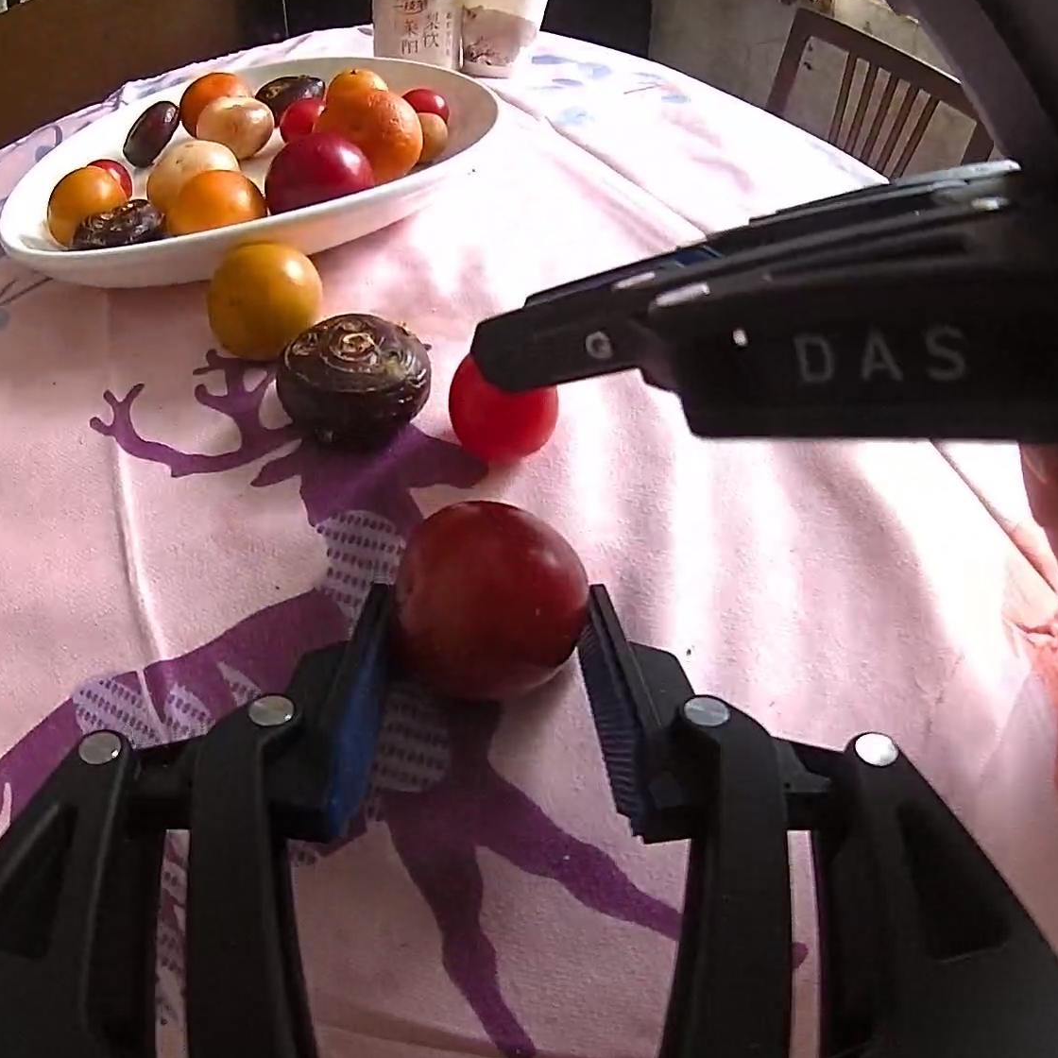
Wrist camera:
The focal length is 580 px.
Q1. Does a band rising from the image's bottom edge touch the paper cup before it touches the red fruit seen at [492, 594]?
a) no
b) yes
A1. a

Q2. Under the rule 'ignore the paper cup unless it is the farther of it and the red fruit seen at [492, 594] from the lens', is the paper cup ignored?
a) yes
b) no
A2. b

